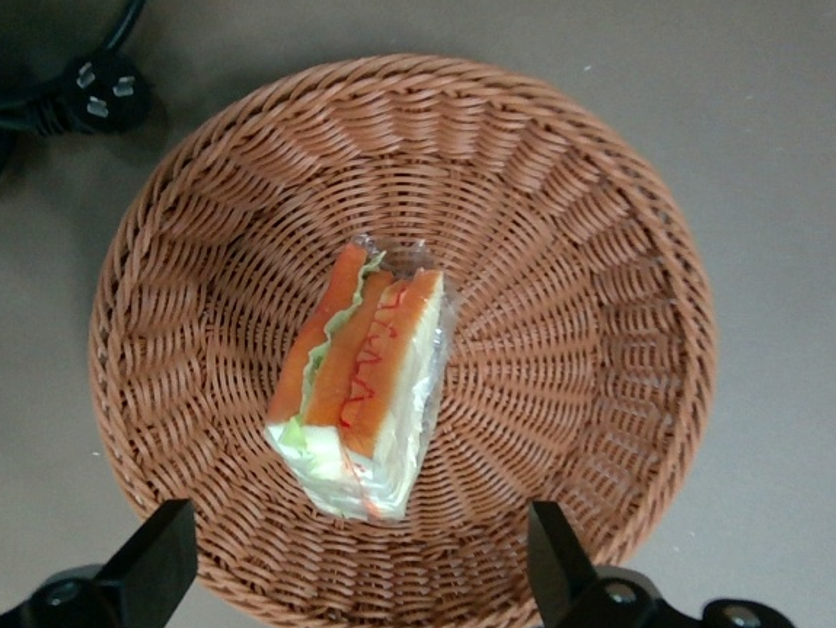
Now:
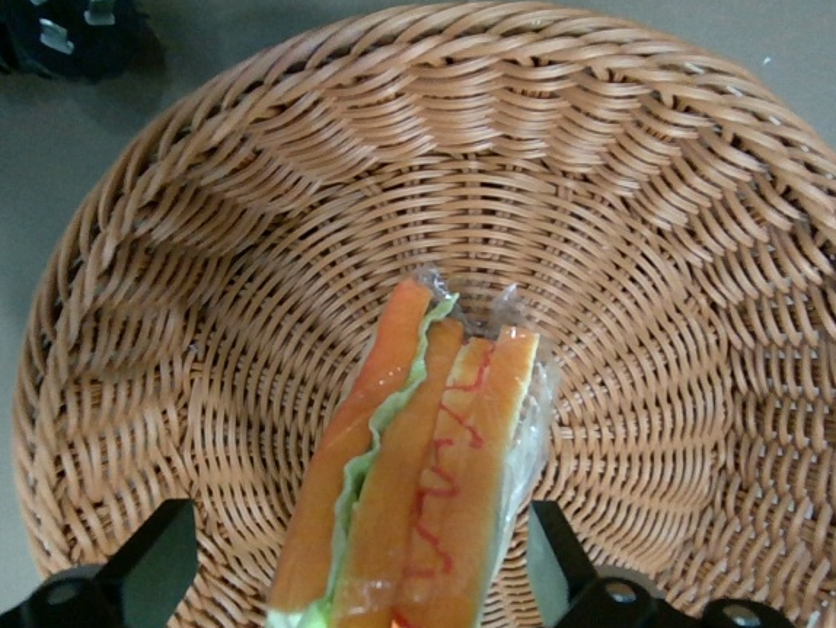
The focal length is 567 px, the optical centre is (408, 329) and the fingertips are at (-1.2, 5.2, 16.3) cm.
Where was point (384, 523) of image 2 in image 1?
[334, 377]
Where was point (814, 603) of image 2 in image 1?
[663, 445]
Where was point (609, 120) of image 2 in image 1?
[468, 121]
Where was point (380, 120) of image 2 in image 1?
[317, 138]
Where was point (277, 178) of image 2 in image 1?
[252, 185]
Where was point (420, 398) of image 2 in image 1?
[358, 314]
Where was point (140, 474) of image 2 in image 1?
[176, 407]
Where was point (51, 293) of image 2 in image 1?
[110, 274]
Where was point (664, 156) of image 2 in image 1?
[511, 142]
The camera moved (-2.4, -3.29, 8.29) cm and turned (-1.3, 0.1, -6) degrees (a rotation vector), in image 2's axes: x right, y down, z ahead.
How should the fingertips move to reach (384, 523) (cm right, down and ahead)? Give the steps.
Same point in image 1: (334, 377)
Lens distortion: small
With the camera's turn undone = (334, 377) rotated by (1.3, -0.1, 6) degrees = (329, 356)
Parallax in y = 356 - 523 = -167 px
Pixels from centre = 356 - 329 = 27 px
Depth = (focal length * move down - pixels from centre * move ahead) / parallax = (567 * (-3.29) - 27 * 8.29) / (-167) = (-1865.43 - 223.83) / (-167) = -2089.26 / (-167) = 12.5 cm
Right of the camera = (x - centre x) * depth / focal length = (384 - 408) * 12.5 / 567 = -0.5 cm
Down from the camera = (y - centre y) * depth / focal length = (523 - 329) * 12.5 / 567 = 4.3 cm
From the fingertips = (right, down, depth) - fingertips = (-0.5, 4.3, 12.5) - (-1.2, 5.2, 16.3) = (0.7, -0.9, -3.8) cm
Would the fingertips close on that exact spot? maybe
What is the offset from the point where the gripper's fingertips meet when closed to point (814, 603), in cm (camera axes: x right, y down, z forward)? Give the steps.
Same point in image 1: (663, 445)
Lens distortion: small
With the camera's turn undone = (663, 445) rotated by (1.3, -0.1, 6) degrees = (648, 457)
Parallax in x = 648 - 814 = -166 px
Pixels from centre = 648 - 408 = 240 px
Depth = (focal length * move right - pixels from centre * move ahead) / parallax = (567 * (-2.4) - 240 * 8.29) / (-166) = (-1360.8 - 1989.6) / (-166) = -3350.4 / (-166) = 20.2 cm
Right of the camera = (x - centre x) * depth / focal length = (814 - 408) * 20.2 / 567 = 14.5 cm
Down from the camera = (y - centre y) * depth / focal length = (603 - 329) * 20.2 / 567 = 9.8 cm
From the fingertips = (right, down, depth) - fingertips = (14.5, 9.8, 20.2) - (-1.2, 5.2, 16.3) = (15.7, 4.6, 3.9) cm
Would the fingertips close on that exact spot? no
